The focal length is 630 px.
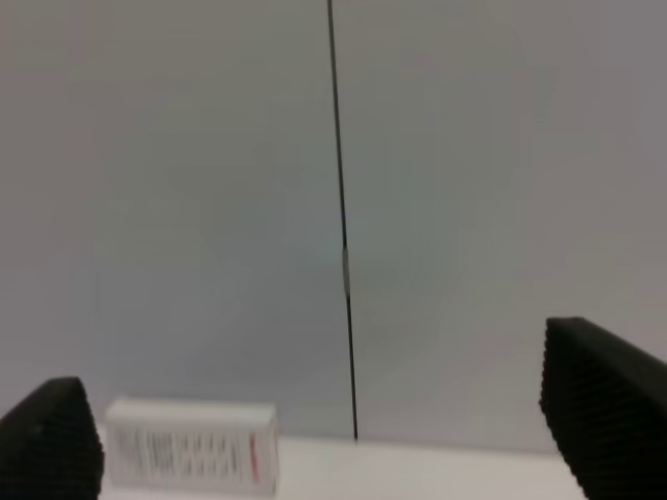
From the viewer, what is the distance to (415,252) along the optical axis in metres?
0.51

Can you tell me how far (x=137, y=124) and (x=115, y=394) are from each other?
0.876ft

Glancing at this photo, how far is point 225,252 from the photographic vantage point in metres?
0.54

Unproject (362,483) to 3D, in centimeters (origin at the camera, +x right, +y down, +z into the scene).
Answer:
(2.2, 19.2, 52.4)

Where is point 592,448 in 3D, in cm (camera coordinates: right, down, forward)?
(4.0, 3.1, 10.1)

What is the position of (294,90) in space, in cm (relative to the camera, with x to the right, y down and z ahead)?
(-3.1, -12.1, 47.8)

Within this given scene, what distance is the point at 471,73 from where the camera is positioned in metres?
0.46

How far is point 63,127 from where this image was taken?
0.52 m

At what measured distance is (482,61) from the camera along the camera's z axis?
45.2cm

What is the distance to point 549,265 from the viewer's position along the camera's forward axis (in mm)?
501

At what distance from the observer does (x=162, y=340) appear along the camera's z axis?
1.920 feet

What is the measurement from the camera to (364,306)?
0.54 meters

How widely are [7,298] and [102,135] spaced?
19.5 cm

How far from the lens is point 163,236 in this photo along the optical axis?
0.55m

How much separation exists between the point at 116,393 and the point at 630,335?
0.46 metres

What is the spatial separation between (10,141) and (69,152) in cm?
5.2

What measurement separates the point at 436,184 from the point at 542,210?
0.271ft

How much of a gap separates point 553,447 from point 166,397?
13.97 inches
